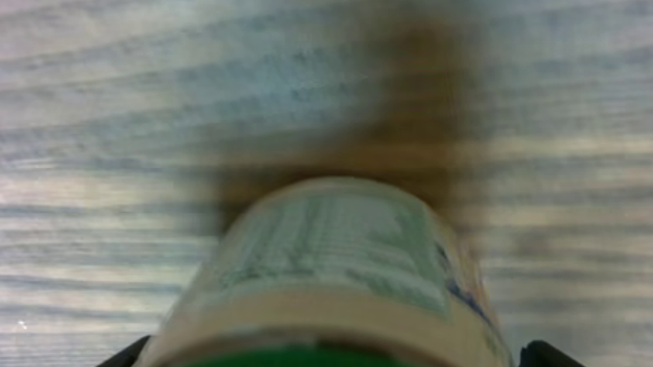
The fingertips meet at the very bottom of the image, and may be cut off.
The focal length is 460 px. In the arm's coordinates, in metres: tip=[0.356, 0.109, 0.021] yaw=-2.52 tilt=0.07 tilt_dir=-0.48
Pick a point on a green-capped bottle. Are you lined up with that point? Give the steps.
Green-capped bottle: at (327, 297)
Where the gripper would land: (353, 290)
Error right in the picture ~ -0.002 m
Error up in the picture ~ 0.028 m
Picture right, in the arm's axes = (cos(yaw), sin(yaw)) = (cos(-2.52), sin(-2.52)) = (-0.813, -0.582)
Picture up, in the arm's axes = (-sin(yaw), cos(yaw)) = (0.582, -0.813)
Move = error right * picture right + error up * picture up = -0.002 * (-0.813, -0.582) + 0.028 * (0.582, -0.813) = (0.018, -0.022) m
New position = tip + move = (0.356, 0.109) + (0.018, -0.022) = (0.374, 0.087) m
Distance to move = sqrt(0.018**2 + (-0.022)**2) = 0.028 m
Lined up (within 0.02 m)? 0.028 >= 0.02, so no
